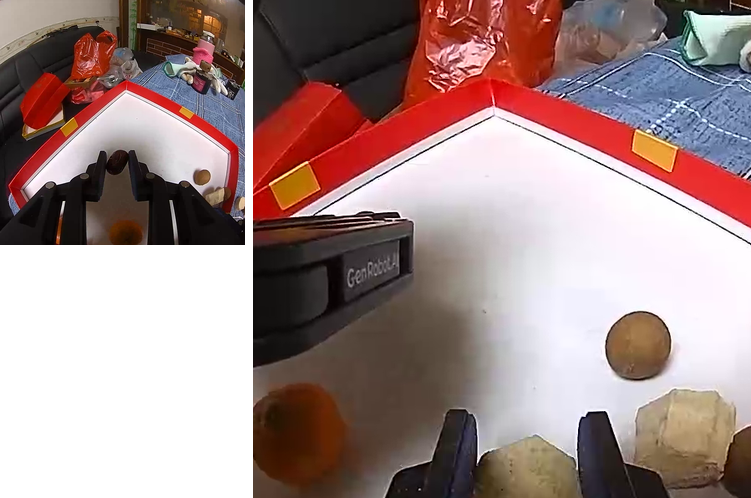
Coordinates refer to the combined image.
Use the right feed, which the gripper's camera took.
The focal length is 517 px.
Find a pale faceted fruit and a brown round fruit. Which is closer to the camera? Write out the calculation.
Pale faceted fruit: pixel (527, 496), depth ~ 12.0 cm
Brown round fruit: pixel (640, 346), depth ~ 16.1 cm
Depths: 12.0 < 16.1
Answer: pale faceted fruit
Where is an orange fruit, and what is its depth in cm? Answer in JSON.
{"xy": [297, 434], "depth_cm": 14.4}
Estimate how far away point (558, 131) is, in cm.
27.9
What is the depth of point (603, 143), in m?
0.257
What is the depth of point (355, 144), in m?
0.266
